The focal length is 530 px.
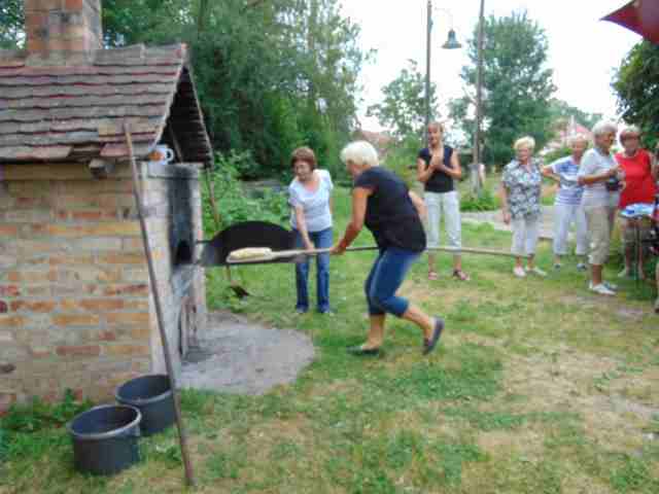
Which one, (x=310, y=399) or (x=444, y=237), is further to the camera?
(x=444, y=237)

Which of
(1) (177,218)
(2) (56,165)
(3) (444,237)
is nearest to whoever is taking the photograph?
(2) (56,165)

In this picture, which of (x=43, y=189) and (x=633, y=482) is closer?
(x=633, y=482)

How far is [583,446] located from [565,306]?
2963 millimetres

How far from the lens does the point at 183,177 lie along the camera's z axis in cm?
452

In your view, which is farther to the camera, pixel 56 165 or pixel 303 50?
pixel 303 50

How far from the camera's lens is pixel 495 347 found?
15.1 feet

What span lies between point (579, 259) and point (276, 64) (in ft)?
29.3

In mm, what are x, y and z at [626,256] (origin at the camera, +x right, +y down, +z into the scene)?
(3832, 126, 6824)

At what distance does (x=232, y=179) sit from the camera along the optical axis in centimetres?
1081

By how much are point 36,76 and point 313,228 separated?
268 centimetres

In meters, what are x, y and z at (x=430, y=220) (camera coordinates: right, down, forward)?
(1.27, -0.33, 6.62)

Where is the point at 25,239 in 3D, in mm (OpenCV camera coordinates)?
(-1921, -49, 3340)

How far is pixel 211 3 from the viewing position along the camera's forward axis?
12672 mm

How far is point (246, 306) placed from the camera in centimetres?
605

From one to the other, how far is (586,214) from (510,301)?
1320 millimetres

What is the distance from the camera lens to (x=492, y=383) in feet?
12.8

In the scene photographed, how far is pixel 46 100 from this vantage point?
3.41m

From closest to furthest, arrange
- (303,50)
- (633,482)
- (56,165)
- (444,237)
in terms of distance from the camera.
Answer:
(633,482)
(56,165)
(444,237)
(303,50)

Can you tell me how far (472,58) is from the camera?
34.8 metres

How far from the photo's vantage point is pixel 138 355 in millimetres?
3461

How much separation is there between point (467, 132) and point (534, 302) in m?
31.8

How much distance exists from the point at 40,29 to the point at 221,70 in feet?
31.9
